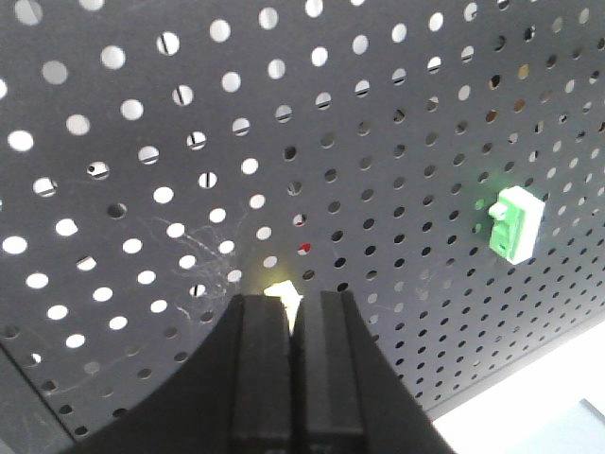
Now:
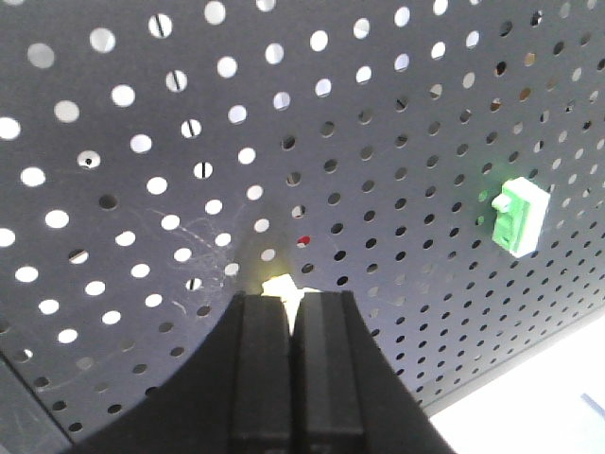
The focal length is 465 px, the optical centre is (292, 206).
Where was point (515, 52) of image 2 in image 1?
[509, 66]
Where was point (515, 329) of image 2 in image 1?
[514, 335]
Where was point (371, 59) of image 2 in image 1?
[370, 73]
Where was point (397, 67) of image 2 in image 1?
[394, 81]
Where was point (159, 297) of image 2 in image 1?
[164, 303]
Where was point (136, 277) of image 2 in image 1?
[142, 284]
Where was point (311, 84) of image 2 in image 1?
[312, 98]
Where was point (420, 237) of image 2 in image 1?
[418, 245]
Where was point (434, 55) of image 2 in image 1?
[430, 69]
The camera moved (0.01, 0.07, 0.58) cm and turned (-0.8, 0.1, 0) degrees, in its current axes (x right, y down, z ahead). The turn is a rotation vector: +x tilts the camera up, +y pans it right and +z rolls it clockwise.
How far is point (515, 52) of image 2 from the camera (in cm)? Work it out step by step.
Match in image 1: (509, 66)
Lens distortion: small
Without the rotation = (509, 66) rotated by (0.8, -0.1, 0) degrees = (509, 59)
Disparity in y = 59 - 52 = 7 px, too small to triangulate
Estimated depth ≈ 19.0 cm
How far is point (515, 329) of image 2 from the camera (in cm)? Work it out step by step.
Match in image 1: (514, 335)
Lens distortion: small
Without the rotation = (514, 335) rotated by (0.8, -0.1, 0) degrees = (512, 328)
Disparity in x = 512 - 515 = -3 px, too small to triangulate
Estimated depth ≈ 31.7 cm
